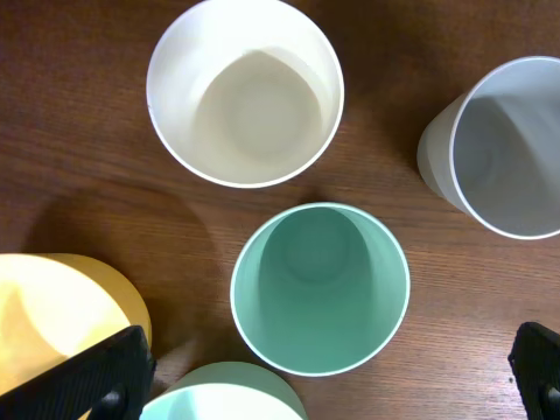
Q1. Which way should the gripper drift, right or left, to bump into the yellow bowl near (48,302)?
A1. left

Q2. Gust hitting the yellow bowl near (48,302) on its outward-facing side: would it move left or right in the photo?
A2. right

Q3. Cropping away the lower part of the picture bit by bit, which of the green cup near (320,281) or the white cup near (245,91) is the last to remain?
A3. the white cup

